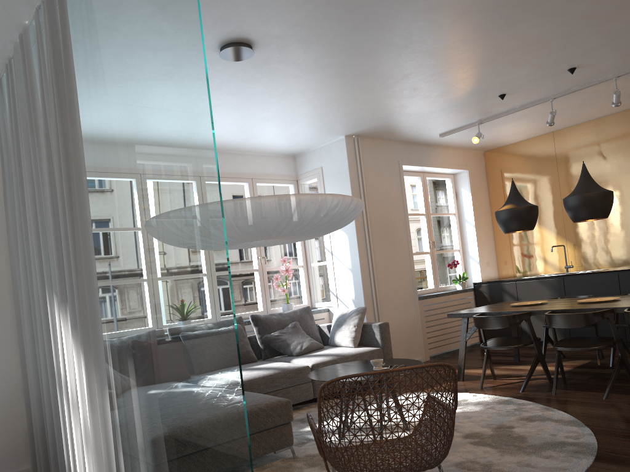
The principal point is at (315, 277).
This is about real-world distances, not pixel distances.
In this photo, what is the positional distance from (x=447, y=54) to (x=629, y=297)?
8.92 feet

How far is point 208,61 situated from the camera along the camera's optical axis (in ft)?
12.7

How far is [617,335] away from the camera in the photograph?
14.0ft

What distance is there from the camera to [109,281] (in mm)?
2689

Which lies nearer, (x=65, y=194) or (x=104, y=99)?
(x=104, y=99)

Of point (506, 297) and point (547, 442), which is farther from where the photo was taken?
point (506, 297)

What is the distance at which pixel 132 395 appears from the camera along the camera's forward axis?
2575 millimetres

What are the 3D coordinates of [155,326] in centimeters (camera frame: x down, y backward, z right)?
(21, -231, -68)

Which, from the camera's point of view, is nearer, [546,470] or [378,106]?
[546,470]

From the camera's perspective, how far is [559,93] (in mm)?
5580

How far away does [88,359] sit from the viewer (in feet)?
8.45

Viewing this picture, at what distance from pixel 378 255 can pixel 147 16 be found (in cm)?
462

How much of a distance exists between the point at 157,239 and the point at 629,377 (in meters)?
3.88

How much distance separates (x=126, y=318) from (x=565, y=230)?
6.41 meters

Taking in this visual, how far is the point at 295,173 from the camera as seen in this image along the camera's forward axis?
6.98 metres

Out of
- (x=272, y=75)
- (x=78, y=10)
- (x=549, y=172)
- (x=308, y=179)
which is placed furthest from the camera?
(x=549, y=172)

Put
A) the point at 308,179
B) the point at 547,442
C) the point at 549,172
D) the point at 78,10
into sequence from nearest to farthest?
the point at 78,10
the point at 547,442
the point at 308,179
the point at 549,172

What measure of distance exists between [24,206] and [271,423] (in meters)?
2.10

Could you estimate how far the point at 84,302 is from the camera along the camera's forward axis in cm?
259

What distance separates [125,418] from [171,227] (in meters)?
1.11

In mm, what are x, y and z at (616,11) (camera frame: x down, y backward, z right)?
(-1865, -3826, 2118)

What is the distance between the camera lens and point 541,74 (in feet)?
16.2

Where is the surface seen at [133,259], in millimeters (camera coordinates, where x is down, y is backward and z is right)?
(-77, -2436, -814)
